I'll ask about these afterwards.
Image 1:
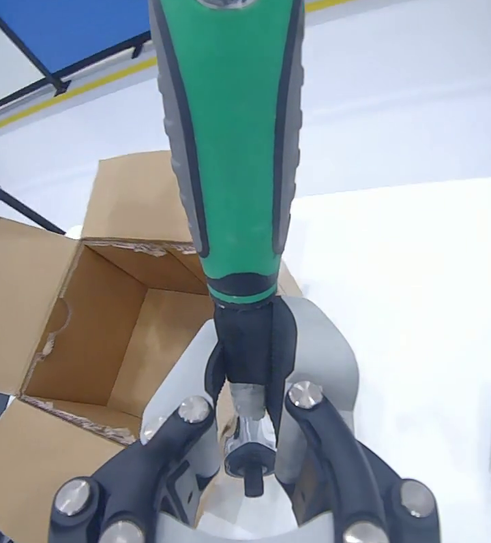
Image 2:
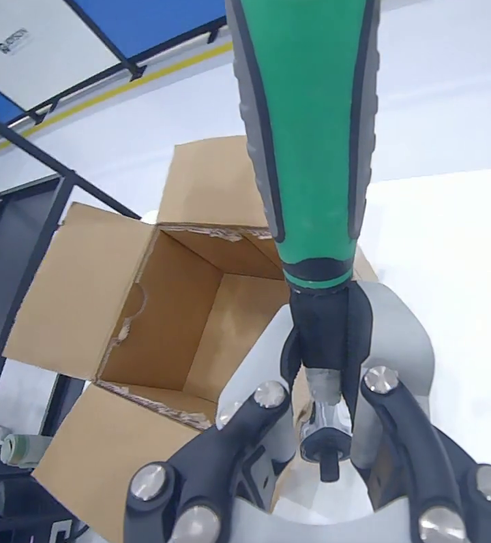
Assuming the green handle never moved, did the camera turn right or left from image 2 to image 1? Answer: right
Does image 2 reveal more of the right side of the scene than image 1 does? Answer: no
